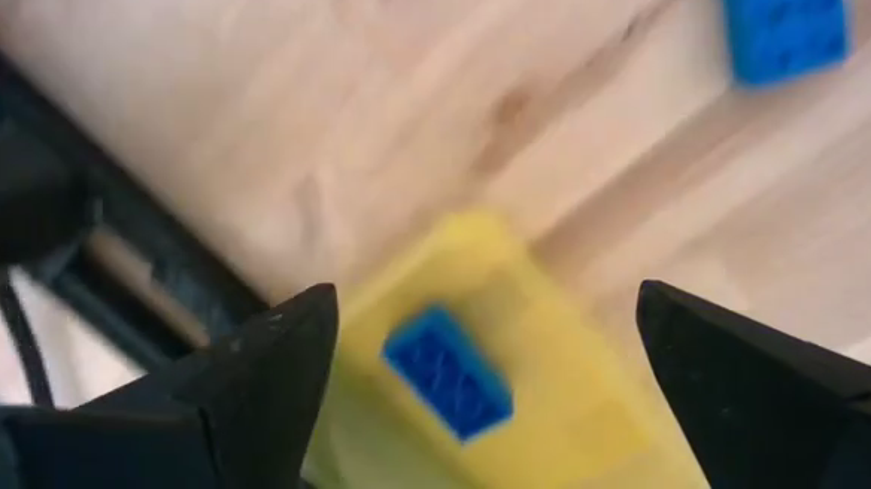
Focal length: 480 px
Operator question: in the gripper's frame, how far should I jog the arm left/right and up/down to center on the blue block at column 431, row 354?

It's 1.5 centimetres to the left and 8.2 centimetres down in the gripper's frame.

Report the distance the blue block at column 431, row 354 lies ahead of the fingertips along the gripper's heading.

10.1 centimetres in the pointing direction.

